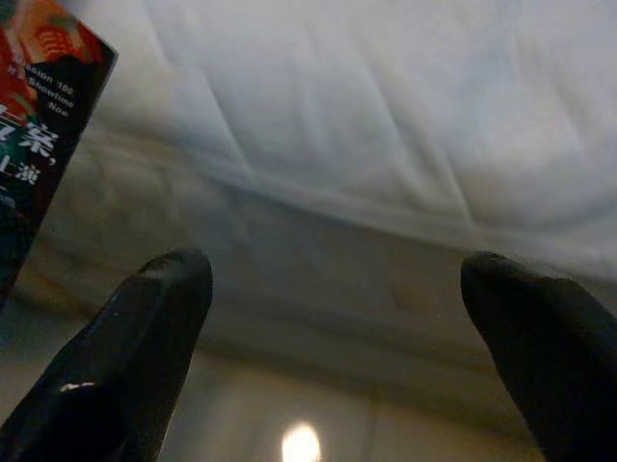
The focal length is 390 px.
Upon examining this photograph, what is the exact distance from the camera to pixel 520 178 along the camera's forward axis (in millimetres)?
244

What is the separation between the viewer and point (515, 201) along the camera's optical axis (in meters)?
0.25

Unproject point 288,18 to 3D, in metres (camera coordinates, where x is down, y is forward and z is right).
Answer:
(-0.148, 0.275, -0.014)

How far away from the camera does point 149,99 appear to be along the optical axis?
27.0 cm

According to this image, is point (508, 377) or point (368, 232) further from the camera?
point (368, 232)

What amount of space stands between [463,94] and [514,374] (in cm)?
21.7

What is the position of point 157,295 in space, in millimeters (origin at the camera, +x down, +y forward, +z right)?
(12, 70, -27)

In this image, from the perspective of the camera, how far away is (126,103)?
272mm

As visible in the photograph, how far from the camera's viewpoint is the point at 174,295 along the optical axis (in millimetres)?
75

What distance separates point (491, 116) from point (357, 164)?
9.0cm

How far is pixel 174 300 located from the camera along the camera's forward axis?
2.94 inches

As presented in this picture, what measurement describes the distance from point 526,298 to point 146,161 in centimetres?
28.1

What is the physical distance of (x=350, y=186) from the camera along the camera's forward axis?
0.27 meters

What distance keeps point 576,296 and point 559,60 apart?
0.825 feet

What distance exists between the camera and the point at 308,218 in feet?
0.96

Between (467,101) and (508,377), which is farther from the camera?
(467,101)
